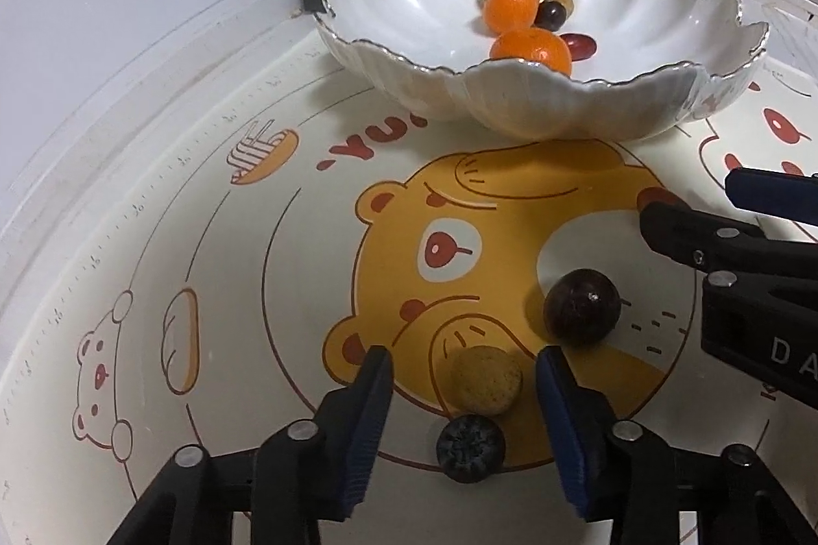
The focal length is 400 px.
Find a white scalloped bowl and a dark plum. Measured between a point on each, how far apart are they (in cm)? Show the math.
White scalloped bowl: at (696, 86), depth ≈ 12.6 cm
Dark plum: at (580, 308), depth ≈ 12.5 cm
Offset in the image plane ≈ 9.7 cm
Depth offset = 12.6 − 12.5 = 0.1 cm
Distance = √(offset in the image plane² + depth offset²) = √(9.7² + 0.1²) = 9.7 cm
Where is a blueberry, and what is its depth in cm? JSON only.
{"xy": [470, 448], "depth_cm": 10.8}
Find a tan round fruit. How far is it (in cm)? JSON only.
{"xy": [486, 379], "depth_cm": 11.7}
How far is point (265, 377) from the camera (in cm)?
13.8
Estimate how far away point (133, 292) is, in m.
0.166
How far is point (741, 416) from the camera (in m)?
0.114
